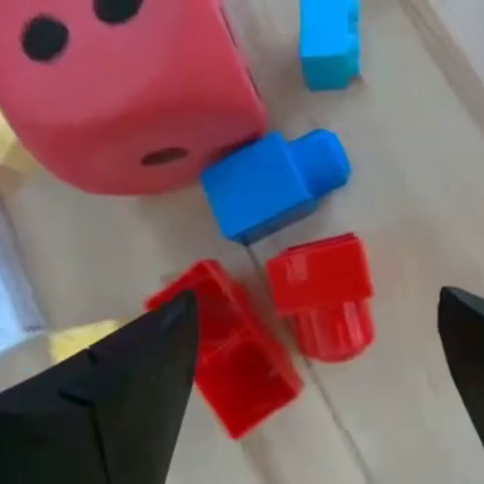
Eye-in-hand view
**Question:** Measuring distance in pixels from the image's bottom edge, which of the red die at (120, 78) or the small red plastic block at (249, 381) is farther?
**Answer:** the red die

**Question:** When passing the red die at (120, 78) over to the small red plastic block at (249, 381), does the object travel leftward in the photo?
**Answer:** no

**Question:** If the red die at (120, 78) were slid straight toward the small red plastic block at (249, 381), would it move right or left across the image?
**Answer:** right

